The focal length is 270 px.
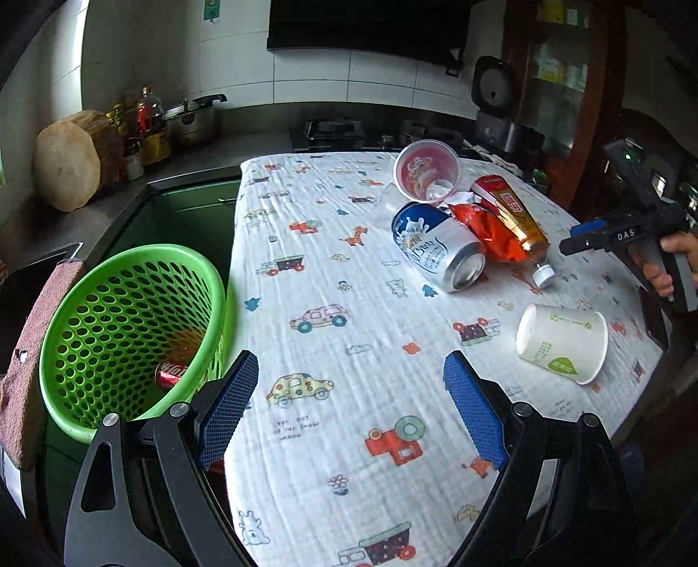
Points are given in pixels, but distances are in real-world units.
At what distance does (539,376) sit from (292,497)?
236mm

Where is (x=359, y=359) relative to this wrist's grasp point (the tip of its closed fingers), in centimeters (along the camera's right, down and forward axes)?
(0.7, 2.9, 8.5)

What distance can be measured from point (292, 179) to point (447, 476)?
523 millimetres

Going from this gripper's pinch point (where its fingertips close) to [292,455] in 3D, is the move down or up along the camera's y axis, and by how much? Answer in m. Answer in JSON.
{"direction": "down", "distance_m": 0.082}

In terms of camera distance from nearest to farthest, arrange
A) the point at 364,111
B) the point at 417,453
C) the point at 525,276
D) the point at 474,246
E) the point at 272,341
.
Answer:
the point at 417,453, the point at 272,341, the point at 474,246, the point at 525,276, the point at 364,111

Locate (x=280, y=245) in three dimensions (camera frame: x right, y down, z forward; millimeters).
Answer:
(-89, -45, 326)

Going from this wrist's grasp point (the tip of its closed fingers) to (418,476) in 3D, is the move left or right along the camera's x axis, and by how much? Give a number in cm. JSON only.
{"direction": "right", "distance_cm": 4.5}

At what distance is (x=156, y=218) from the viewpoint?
0.625 metres

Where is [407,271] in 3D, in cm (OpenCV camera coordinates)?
(6.4, -1.1, 30.3)

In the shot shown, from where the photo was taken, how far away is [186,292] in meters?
0.321

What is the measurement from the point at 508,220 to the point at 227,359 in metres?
0.356

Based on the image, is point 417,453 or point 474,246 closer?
point 417,453

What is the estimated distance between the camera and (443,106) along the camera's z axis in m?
1.112

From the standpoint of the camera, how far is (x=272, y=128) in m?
1.002

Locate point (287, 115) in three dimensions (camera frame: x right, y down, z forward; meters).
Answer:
(-0.281, -0.722, 0.989)

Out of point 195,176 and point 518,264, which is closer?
point 518,264

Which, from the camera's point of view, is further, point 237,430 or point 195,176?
point 195,176

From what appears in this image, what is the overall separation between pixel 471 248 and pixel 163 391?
0.494 meters

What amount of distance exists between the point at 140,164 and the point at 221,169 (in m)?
0.318

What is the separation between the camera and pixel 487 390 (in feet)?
0.267

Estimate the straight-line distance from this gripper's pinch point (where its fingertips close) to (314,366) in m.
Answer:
0.088

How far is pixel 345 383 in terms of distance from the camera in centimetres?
19.8

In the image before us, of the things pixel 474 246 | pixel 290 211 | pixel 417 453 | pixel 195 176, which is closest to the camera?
pixel 417 453

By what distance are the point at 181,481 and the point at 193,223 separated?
0.808 m

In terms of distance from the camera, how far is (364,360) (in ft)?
0.705

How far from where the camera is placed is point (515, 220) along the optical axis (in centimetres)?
29.7

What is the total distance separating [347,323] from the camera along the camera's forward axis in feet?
0.794
